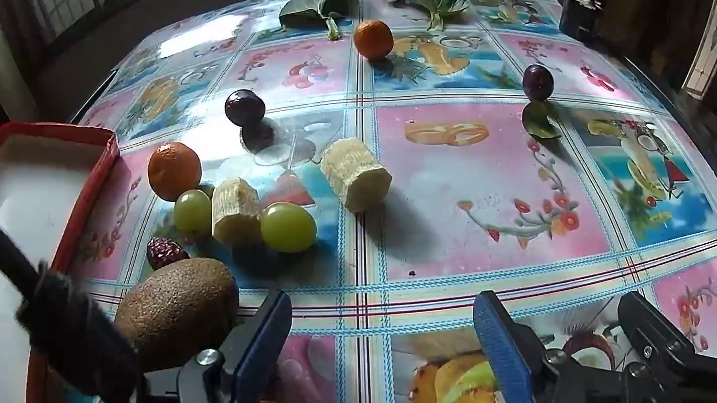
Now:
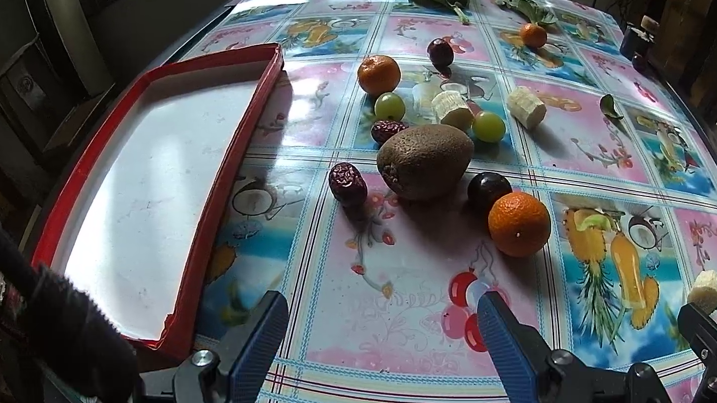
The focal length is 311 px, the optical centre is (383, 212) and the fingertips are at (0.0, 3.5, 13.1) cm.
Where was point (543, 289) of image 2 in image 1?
out of view
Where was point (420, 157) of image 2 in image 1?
[140, 333]
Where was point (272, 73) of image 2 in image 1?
[99, 172]
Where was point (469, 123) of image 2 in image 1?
[258, 228]
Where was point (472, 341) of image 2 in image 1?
out of view
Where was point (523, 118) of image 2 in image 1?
[343, 197]
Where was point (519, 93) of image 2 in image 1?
[342, 151]
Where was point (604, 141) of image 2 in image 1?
[527, 190]
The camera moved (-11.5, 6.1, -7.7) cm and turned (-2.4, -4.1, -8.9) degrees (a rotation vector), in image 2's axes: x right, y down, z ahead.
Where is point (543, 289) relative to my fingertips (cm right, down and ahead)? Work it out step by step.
Same point in image 1: out of view, so can't triangulate
Estimated depth: about 15.9 cm
Right of the camera: about 9.3 cm
Down from the camera: about 4.4 cm
From the fingertips = (right, down, depth) - fingertips = (9.3, 4.4, 15.9) - (0.0, 3.5, 13.1) = (9.3, 0.9, 2.8) cm
Would closing now pinch that exact spot? no
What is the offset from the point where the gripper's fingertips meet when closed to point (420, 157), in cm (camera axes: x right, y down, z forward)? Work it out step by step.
Same point in image 1: (140, 333)
Lens distortion: too large to triangulate
Estimated depth: about 16.4 cm
Right of the camera = (x - centre x) * depth / focal length = (420 - 383) * 16.4 / 311 = 2.0 cm
Down from the camera = (y - centre y) * depth / focal length = (157 - 212) * 16.4 / 311 = -2.9 cm
From the fingertips = (right, down, depth) - fingertips = (2.0, -2.9, 16.4) - (0.0, 3.5, 13.1) = (2.0, -6.4, 3.3) cm
Would closing now pinch that exact spot? no
